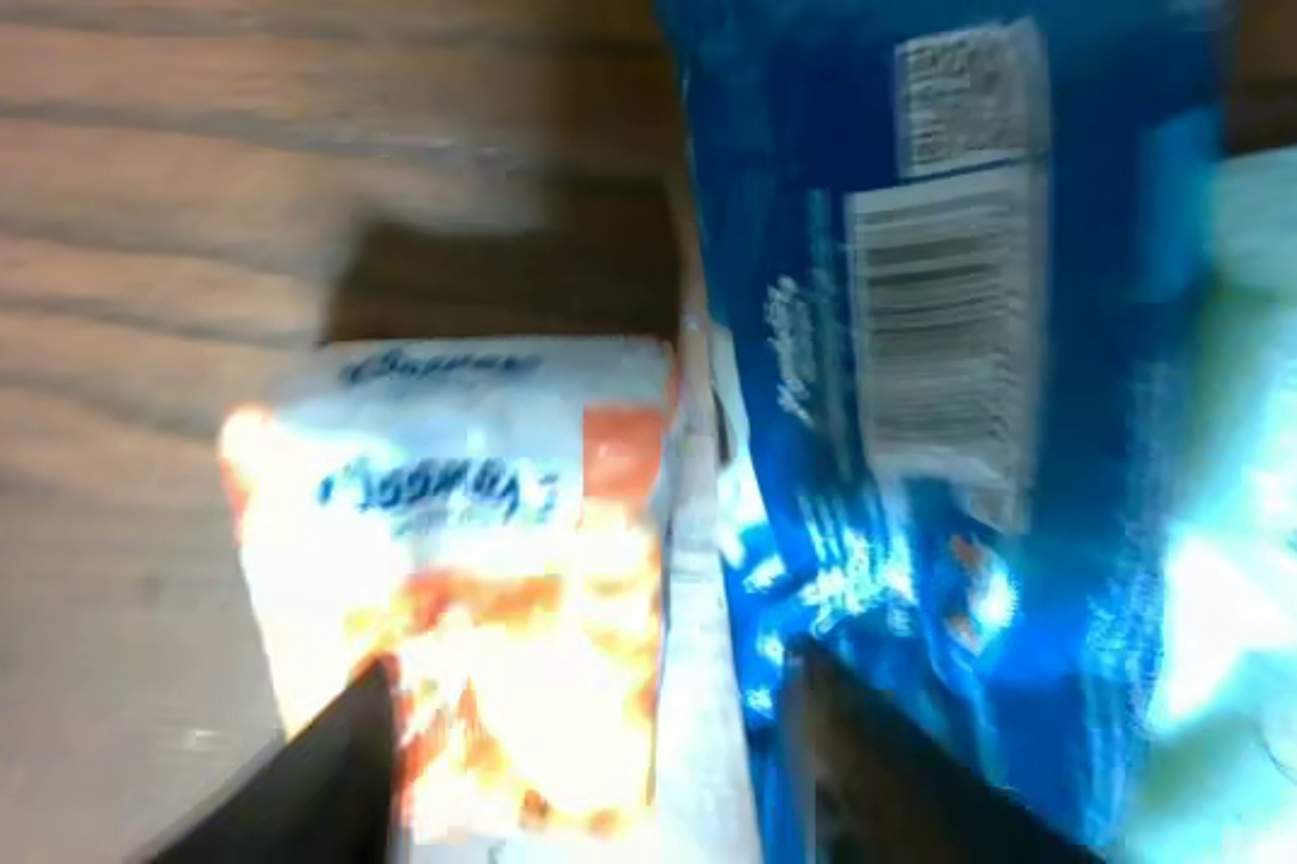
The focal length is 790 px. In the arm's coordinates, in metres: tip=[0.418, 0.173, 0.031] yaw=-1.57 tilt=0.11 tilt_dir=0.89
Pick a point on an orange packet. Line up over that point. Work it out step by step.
Orange packet: pixel (487, 550)
Where the gripper would land: (577, 692)
Gap right in the picture ≈ -0.011 m
Gap up in the picture ≈ 0.020 m
Picture right, in the arm's axes = (cos(yaw), sin(yaw)) = (cos(-1.57), sin(-1.57)) = (0.001, -1.000)
Picture up, in the arm's axes = (-sin(yaw), cos(yaw)) = (1.000, 0.001)
Move = gap right × picture right + gap up × picture up = -0.011 × (0.001, -1.000) + 0.020 × (1.000, 0.001) = (0.020, 0.011) m
Goal = tip + move = (0.418, 0.173) + (0.020, 0.011) = (0.438, 0.184) m
Distance to move = √(0.020² + 0.011²) = 0.023 m
Lined up before the move (within 0.02 m)? 0.023 ≥ 0.02, so no
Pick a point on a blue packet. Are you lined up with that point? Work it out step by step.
Blue packet: pixel (780, 356)
Where the gripper would land: (577, 692)
Gap right in the picture ≈ 0.023 m
Gap up in the picture ≈ 0.039 m
Picture right, in the arm's axes = (cos(yaw), sin(yaw)) = (cos(-1.57), sin(-1.57)) = (0.001, -1.000)
Picture up, in the arm's axes = (-sin(yaw), cos(yaw)) = (1.000, 0.001)
Move = gap right × picture right + gap up × picture up = 0.023 × (0.001, -1.000) + 0.039 × (1.000, 0.001) = (0.039, -0.023) m
Goal = tip + move = (0.418, 0.173) + (0.039, -0.023) = (0.457, 0.150) m
Distance to move = √(0.039² + (-0.023)²) = 0.045 m
Lined up (within 0.02 m)? 0.045 ≥ 0.02, so no
